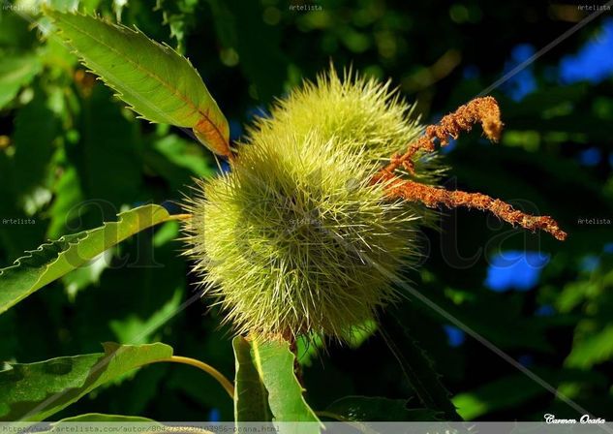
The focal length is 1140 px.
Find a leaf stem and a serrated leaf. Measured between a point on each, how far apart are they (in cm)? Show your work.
Leaf stem: at (205, 369), depth ~ 35.1 cm
Serrated leaf: at (146, 77), depth ~ 31.0 cm
Offset across the image ~ 8.6 cm
Depth offset = 35.1 - 31.0 = 4.1 cm
Distance = sqrt(offset across the image**2 + depth offset**2) = sqrt(8.6**2 + 4.1**2) = 9.5 cm
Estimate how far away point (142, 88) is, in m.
0.312
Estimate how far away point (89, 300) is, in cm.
44.7
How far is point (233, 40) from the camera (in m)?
0.436
